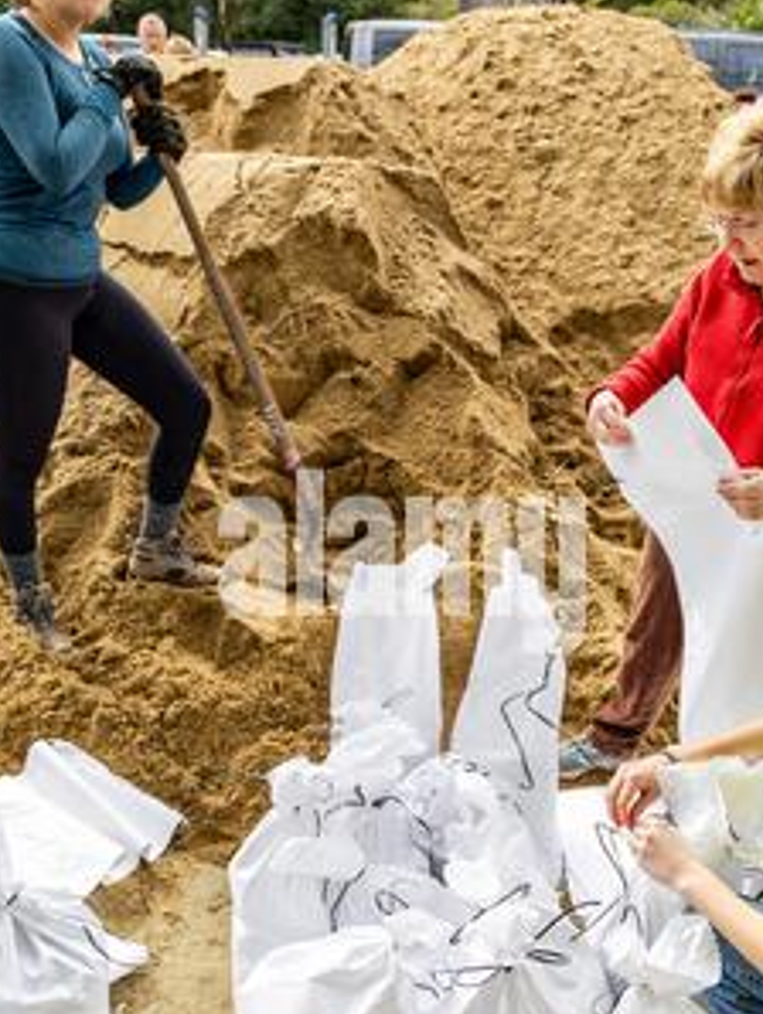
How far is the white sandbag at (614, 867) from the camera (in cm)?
229.8
